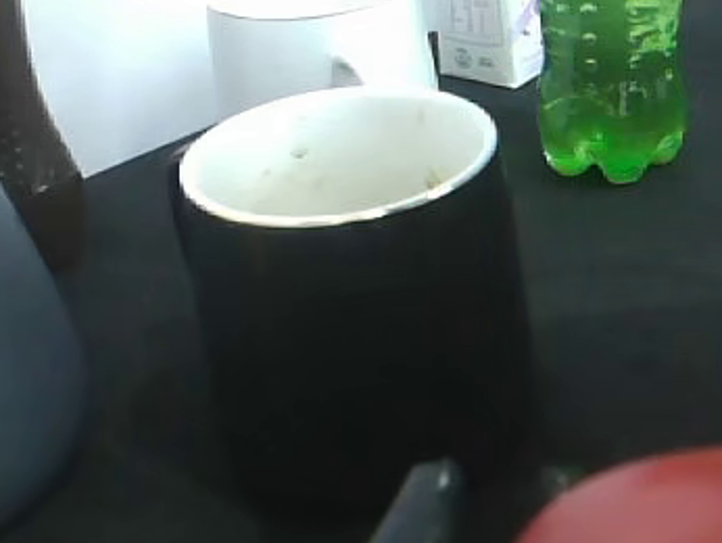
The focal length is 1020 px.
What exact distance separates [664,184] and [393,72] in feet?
0.374

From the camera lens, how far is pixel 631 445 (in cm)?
26.5

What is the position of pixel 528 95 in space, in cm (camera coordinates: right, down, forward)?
(8.2, -8.6, 49.4)

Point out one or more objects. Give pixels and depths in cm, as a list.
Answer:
- white mug [318, 17]: 36.2 cm
- black cup [353, 301]: 23.2 cm

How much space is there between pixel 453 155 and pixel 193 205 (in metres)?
0.073

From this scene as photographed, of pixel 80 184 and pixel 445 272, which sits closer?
pixel 445 272

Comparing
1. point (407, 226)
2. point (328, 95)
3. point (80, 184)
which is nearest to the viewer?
point (407, 226)

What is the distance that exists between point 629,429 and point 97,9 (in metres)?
0.304

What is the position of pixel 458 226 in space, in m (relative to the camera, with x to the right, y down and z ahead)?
(0.022, -0.010, 0.235)

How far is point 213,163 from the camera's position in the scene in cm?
27.0

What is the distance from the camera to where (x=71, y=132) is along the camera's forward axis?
0.463 m

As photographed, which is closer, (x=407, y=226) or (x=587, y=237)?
(x=407, y=226)

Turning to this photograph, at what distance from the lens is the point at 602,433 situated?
10.63 inches

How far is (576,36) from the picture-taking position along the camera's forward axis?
38.3 centimetres

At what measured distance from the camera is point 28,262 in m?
0.275

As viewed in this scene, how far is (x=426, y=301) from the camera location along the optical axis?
0.773 feet

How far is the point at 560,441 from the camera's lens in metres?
0.270

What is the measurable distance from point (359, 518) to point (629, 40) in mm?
217
